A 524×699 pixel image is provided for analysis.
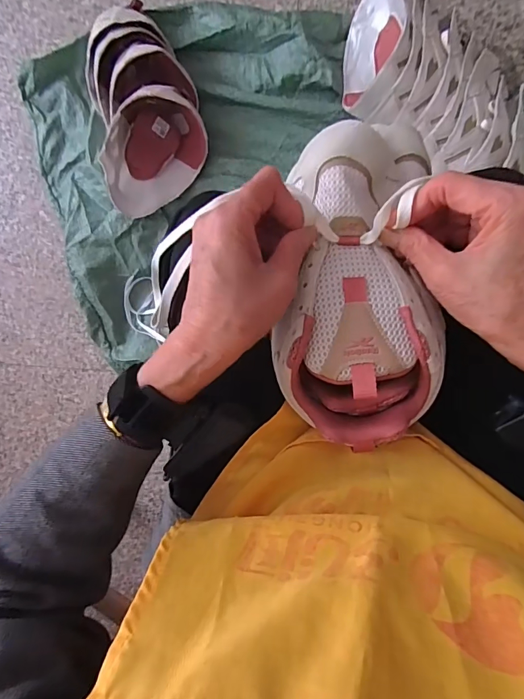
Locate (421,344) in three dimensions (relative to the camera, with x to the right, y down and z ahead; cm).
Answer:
(10.7, -0.3, 27.2)

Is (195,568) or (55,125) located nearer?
(195,568)

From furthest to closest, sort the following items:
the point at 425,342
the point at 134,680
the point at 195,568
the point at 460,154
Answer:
the point at 460,154, the point at 425,342, the point at 195,568, the point at 134,680

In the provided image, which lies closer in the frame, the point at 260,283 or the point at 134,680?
the point at 134,680

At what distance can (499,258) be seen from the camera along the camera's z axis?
24.3cm

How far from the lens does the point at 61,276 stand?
794 millimetres

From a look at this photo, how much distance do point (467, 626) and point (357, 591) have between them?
0.06m

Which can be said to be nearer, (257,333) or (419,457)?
(257,333)

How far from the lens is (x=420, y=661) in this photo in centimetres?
17.6

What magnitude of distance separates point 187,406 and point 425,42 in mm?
623

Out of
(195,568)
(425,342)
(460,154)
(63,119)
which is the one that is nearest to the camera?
(195,568)

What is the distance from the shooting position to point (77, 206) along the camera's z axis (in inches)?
29.44

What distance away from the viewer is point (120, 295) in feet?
2.46

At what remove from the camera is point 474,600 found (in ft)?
0.69

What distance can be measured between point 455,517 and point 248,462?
0.16 metres

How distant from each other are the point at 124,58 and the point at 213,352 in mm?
632

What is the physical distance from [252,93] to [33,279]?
529mm

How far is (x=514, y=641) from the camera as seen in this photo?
7.36 inches

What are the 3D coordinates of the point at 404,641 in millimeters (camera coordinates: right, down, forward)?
(66, 136, 183)

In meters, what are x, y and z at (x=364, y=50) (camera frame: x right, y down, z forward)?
(0.169, -0.490, 0.693)

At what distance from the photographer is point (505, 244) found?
9.47 inches

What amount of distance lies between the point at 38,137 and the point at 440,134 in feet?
2.28

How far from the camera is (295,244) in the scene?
27.9cm
